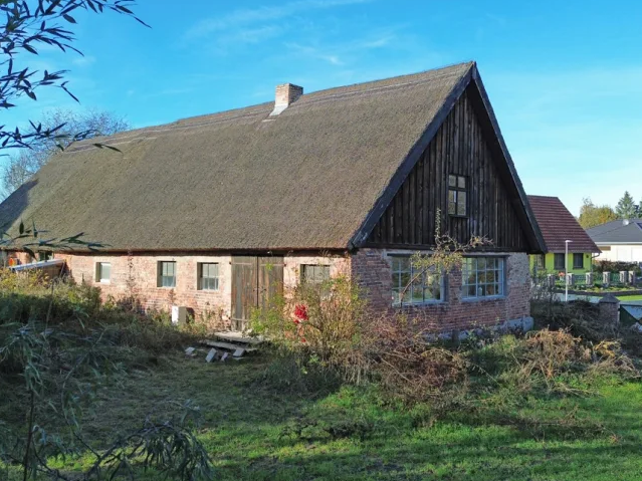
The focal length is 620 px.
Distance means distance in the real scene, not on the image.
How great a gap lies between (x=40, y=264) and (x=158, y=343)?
8493mm

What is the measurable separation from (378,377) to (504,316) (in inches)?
316

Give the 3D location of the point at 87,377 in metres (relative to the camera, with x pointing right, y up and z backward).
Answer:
(-3.81, -2.24, -10.47)

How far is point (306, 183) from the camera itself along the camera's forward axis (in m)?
16.1

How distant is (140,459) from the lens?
733cm

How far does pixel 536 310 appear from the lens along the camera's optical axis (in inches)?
775

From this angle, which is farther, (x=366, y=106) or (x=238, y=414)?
(x=366, y=106)

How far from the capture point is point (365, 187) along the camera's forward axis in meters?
14.5

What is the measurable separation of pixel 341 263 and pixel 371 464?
22.9 ft

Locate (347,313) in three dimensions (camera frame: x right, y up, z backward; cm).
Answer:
(50, -140, -1188)

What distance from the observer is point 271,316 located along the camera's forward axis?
13.0 m

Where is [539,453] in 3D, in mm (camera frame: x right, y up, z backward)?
(2729, -2666, -7662)

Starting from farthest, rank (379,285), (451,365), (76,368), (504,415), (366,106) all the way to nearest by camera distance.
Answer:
(366,106), (379,285), (451,365), (504,415), (76,368)

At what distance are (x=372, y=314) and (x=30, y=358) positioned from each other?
35.5 feet

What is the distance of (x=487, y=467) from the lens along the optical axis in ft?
23.3

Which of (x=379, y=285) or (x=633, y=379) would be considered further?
(x=379, y=285)

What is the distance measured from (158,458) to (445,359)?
8.32 meters

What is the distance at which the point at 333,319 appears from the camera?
470 inches

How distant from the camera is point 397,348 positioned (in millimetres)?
10888

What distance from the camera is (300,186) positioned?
16.1 m

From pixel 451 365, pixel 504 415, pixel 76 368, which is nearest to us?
pixel 76 368

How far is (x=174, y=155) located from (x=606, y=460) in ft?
58.8

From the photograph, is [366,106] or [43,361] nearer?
[43,361]
